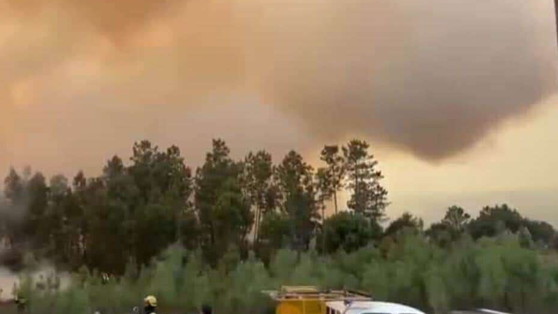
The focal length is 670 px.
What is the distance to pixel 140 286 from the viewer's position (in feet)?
64.3

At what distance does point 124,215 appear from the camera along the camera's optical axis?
3543 centimetres

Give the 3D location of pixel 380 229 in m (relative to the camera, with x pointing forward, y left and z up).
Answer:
(39.49, -5.69, -4.13)

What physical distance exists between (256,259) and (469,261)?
6.54 metres

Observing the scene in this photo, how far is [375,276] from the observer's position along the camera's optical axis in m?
19.6

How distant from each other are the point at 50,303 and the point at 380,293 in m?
9.36

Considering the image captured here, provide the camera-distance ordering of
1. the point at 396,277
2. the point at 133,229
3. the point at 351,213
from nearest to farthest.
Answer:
the point at 396,277, the point at 133,229, the point at 351,213

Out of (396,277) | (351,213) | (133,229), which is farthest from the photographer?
(351,213)

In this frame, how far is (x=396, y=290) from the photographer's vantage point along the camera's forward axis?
19.0 meters

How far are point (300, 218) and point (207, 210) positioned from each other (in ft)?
20.4

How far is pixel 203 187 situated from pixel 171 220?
3.22 meters

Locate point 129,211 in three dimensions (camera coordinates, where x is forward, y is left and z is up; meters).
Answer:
(35.60, 8.07, -2.95)

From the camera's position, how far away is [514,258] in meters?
20.7

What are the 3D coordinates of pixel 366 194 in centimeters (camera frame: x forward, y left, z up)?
(4350, -547, -239)

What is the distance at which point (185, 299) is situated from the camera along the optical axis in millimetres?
18552

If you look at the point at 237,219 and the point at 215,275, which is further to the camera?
the point at 237,219

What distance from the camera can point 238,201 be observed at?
3657cm

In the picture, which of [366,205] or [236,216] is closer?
[236,216]

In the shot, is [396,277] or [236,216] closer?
[396,277]

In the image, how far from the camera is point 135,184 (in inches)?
1466

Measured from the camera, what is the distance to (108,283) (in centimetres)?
2028

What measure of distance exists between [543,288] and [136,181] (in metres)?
23.6

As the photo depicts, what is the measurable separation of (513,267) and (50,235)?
28.5 meters
